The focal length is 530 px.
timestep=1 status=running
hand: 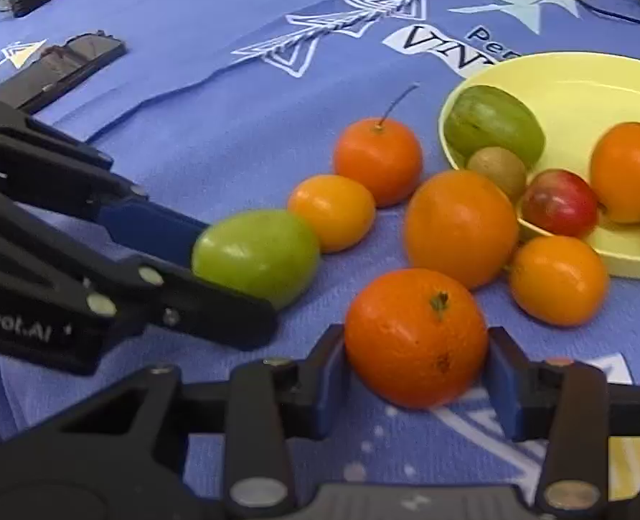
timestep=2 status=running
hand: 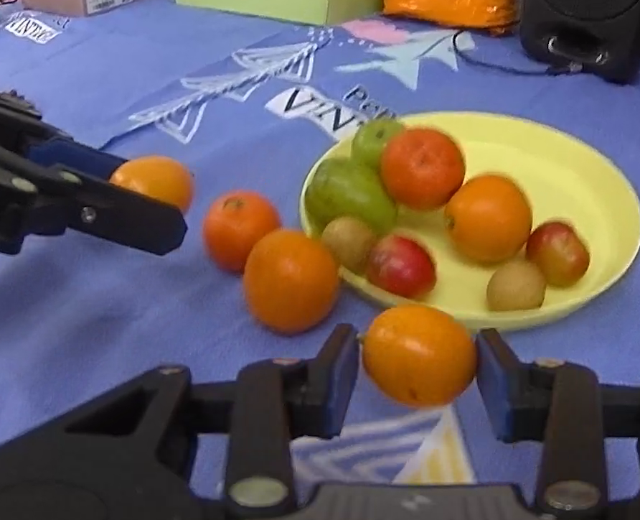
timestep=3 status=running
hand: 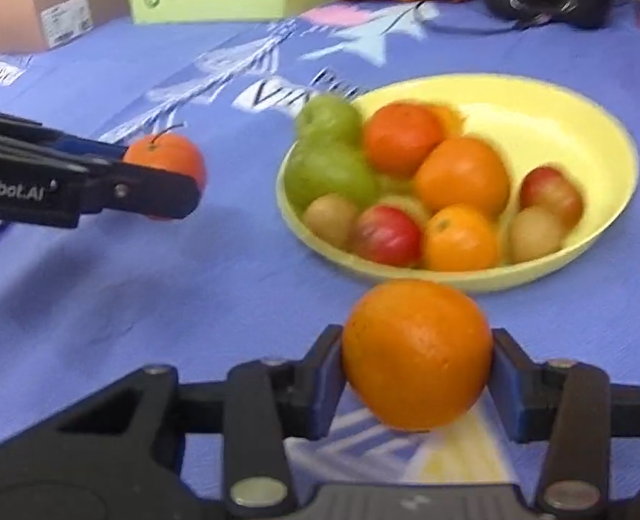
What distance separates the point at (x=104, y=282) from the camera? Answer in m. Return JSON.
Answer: {"answer_m": 0.259}
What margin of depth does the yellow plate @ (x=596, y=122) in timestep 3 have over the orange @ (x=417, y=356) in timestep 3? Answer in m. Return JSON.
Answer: {"answer_m": 0.141}
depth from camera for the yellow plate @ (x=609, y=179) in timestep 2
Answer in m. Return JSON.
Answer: {"answer_m": 0.276}
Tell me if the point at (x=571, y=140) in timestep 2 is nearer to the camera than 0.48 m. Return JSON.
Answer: {"answer": true}
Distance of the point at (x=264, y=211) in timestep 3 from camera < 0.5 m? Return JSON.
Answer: {"answer": true}
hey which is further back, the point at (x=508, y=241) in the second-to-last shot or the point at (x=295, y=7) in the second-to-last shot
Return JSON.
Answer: {"answer": "point at (x=295, y=7) in the second-to-last shot"}
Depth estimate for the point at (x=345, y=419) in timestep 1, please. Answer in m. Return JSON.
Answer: {"answer_m": 0.156}
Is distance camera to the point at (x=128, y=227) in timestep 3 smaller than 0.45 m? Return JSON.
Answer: {"answer": true}
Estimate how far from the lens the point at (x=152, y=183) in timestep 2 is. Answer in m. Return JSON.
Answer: {"answer_m": 0.196}
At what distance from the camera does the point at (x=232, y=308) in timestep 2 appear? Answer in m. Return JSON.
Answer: {"answer_m": 0.244}
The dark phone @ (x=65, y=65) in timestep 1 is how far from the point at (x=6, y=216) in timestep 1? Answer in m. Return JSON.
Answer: {"answer_m": 0.367}
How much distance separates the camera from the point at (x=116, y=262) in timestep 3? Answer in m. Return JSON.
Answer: {"answer_m": 0.270}
